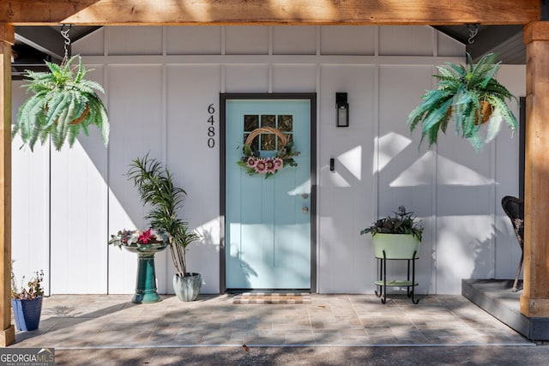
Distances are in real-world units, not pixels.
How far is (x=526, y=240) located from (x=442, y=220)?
5.13ft

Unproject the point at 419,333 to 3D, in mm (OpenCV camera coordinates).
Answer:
(1112, 1148, 4414)

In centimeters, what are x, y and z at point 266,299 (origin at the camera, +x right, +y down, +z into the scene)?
(-8, 111, 550)

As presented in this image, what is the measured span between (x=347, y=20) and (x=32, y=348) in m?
3.21

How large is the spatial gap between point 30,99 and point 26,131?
0.73 feet

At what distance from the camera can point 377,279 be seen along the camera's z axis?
5773 mm

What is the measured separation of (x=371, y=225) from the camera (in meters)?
5.76

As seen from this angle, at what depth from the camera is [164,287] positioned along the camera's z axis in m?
5.76

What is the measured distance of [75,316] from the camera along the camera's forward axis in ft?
16.1

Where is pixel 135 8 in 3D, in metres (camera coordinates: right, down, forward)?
(-0.99, -1.25, 4.11)

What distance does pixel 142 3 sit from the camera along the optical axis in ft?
13.5

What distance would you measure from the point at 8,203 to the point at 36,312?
90cm

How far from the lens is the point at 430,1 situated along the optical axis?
4125mm

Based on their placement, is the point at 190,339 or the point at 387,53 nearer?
the point at 190,339

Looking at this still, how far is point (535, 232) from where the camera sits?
4.15 metres

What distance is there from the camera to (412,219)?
5738mm

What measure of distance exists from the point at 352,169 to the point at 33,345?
10.7 ft

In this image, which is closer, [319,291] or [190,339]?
[190,339]

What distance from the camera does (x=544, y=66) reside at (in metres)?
4.12

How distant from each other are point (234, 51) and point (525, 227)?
125 inches

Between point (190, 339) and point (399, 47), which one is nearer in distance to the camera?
point (190, 339)
